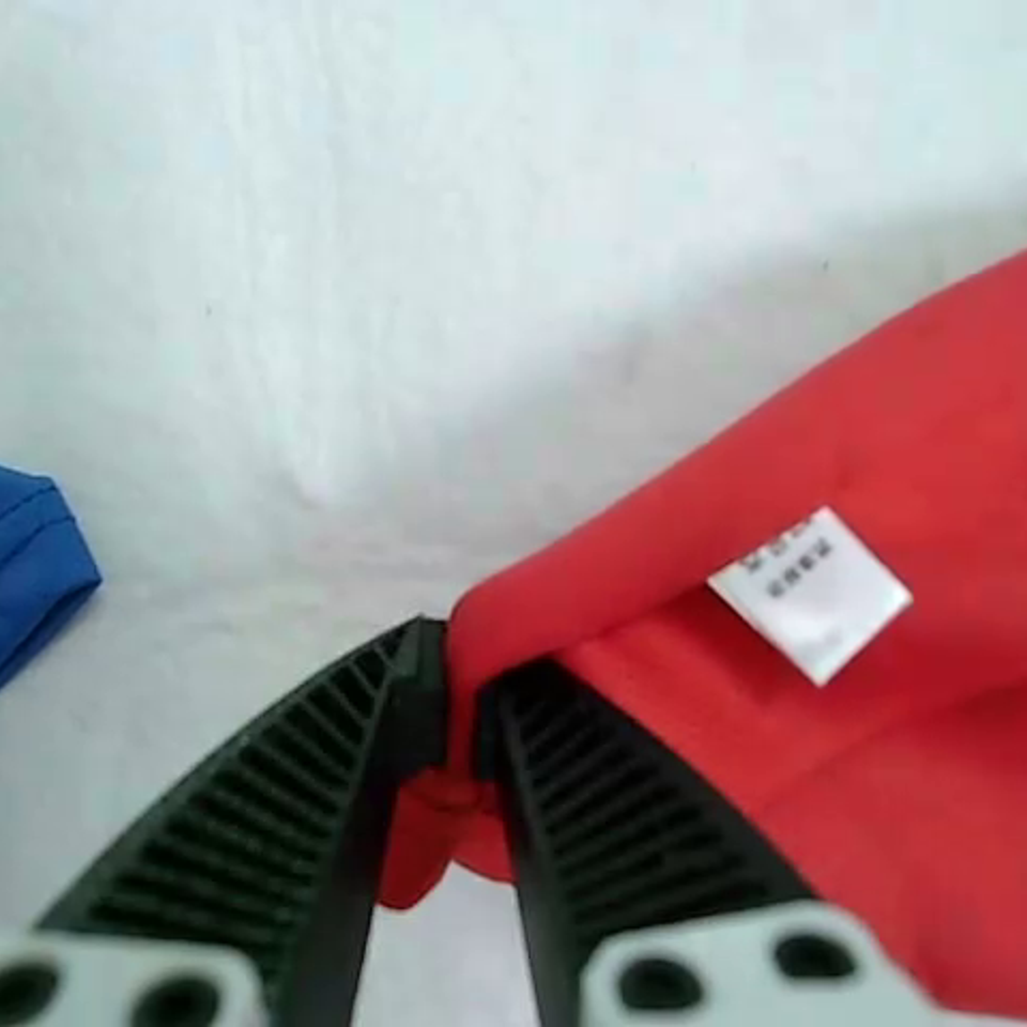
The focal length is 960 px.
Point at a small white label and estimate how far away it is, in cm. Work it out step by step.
Location: (807, 593)
Endpoints: (765, 543), (866, 645)
Apparent span = √((866 - 765)² + (645 - 543)²) = 144 px
Real span ≈ 1.9 cm
Depth = focal length × real span / apparent span = 960 × 1.9 / 144 = 12.7 cm
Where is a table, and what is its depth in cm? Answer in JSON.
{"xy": [463, 257], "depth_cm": 15.0}
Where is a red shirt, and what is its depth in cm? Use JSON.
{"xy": [974, 749], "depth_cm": 13.3}
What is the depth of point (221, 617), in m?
0.157
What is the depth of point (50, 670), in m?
0.162
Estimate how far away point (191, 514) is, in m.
0.157
